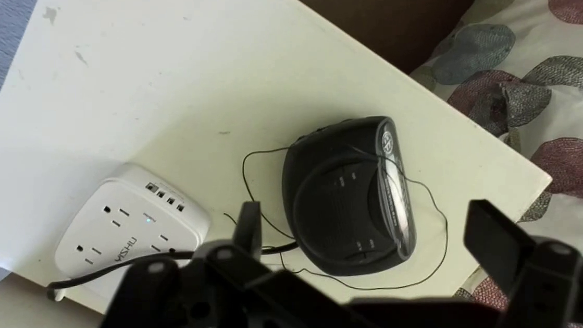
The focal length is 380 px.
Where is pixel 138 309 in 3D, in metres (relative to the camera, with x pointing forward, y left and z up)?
(0.091, 0.036, -0.035)

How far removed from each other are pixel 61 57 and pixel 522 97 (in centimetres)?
64.6

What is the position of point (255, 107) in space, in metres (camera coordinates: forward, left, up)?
(0.330, 0.031, 0.049)

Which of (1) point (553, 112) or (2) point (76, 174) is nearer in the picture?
(2) point (76, 174)

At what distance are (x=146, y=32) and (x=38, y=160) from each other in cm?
15.3

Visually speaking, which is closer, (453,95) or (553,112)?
(553,112)

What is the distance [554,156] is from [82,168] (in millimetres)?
617

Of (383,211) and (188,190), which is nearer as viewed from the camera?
(383,211)

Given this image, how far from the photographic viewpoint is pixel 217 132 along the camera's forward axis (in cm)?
33.6

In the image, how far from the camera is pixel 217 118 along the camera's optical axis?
333mm

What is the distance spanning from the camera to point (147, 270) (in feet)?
0.345

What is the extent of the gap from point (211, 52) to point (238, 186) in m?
0.119

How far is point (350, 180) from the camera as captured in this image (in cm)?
29.6

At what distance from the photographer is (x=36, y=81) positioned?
0.322 meters

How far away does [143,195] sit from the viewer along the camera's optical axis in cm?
31.1

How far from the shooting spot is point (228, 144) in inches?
13.35

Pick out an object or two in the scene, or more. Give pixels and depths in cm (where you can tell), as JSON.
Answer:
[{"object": "bed", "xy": [578, 154], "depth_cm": 54.3}, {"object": "strip", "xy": [133, 221], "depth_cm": 31.6}, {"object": "cord", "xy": [171, 255]}, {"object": "radio", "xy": [344, 205], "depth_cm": 30.2}]

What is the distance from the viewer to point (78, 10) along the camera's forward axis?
30.7 cm
